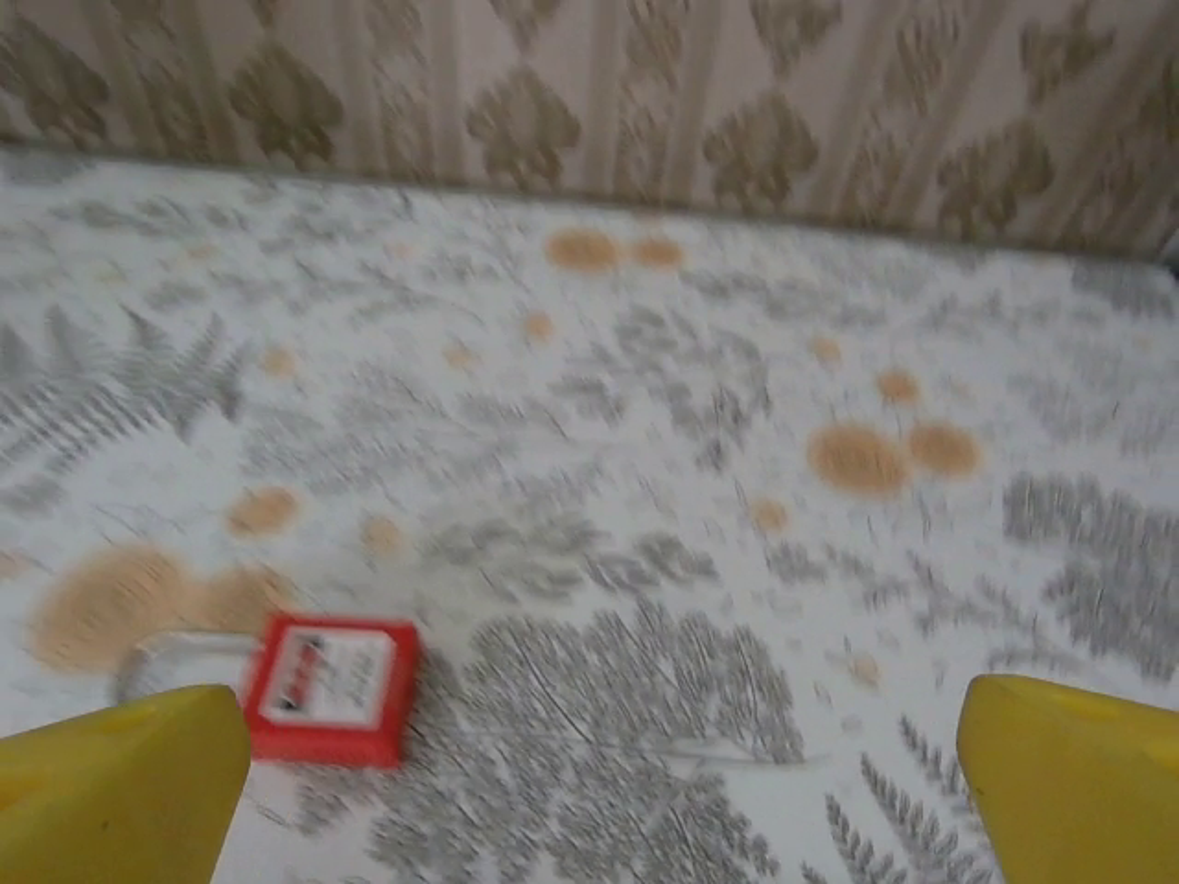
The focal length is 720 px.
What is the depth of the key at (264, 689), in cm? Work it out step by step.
Real span: about 3.7 cm
Edge pixels: (260, 757), (269, 623)
Span in the image = sqrt((269 - 260)^2 + (757 - 623)^2) = 134 px
Depth = focal length * real span / span in the image = 720 * 3.7 / 134 = 19.9 cm
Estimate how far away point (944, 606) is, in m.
0.26
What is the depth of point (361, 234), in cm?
38.3
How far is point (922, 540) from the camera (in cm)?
27.7
